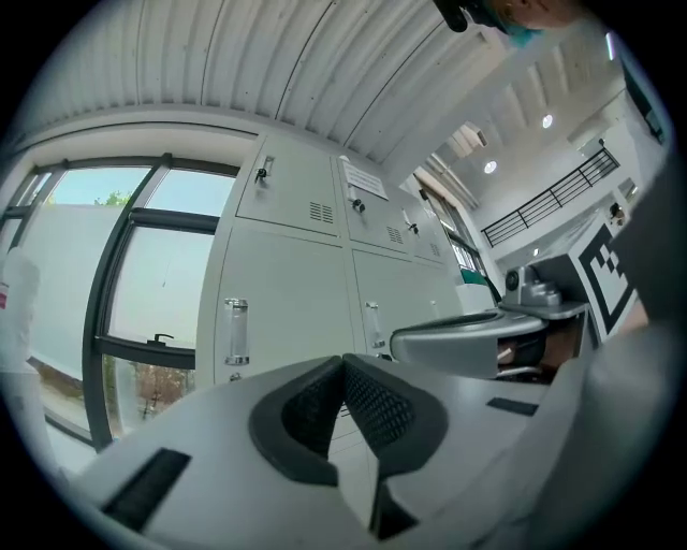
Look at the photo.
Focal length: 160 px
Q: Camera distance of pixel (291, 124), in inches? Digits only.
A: 45.8
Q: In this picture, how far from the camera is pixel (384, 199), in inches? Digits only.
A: 25.5
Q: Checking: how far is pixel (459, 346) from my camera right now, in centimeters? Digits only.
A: 7.5
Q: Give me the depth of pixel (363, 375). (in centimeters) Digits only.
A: 7.6
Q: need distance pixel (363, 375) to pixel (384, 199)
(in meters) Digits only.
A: 0.699
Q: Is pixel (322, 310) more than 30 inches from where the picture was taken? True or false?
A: false
